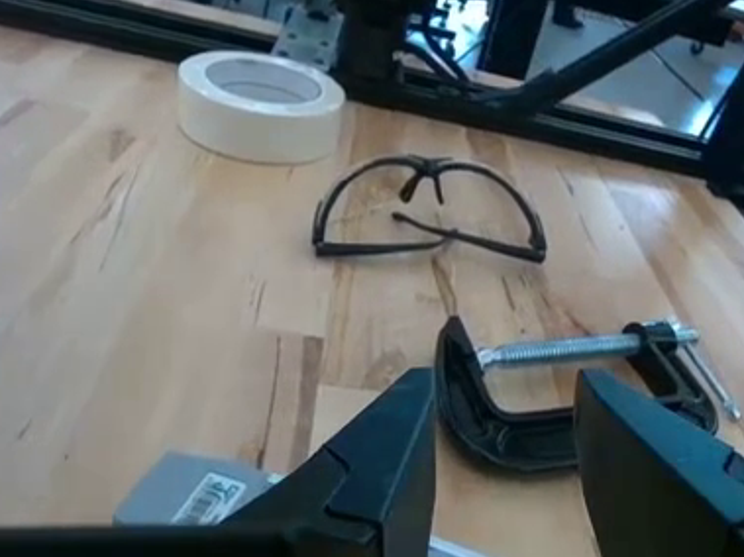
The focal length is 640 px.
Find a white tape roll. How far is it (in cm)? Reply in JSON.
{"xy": [258, 102], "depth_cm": 42.4}
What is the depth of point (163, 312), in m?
0.298
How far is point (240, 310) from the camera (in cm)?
31.3
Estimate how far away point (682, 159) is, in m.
0.641
